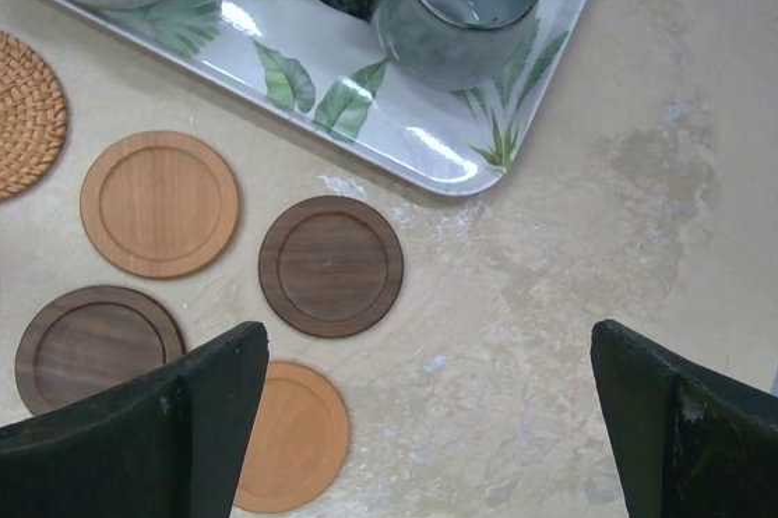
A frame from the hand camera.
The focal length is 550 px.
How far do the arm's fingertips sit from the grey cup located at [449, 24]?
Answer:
7.7 inches
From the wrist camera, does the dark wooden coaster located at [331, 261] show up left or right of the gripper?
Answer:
Left
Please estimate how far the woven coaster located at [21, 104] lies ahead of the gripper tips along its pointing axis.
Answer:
7.6 inches
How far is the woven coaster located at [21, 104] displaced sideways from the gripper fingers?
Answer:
Left by 9.4 inches
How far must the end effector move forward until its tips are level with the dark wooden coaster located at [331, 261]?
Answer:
5.5 inches
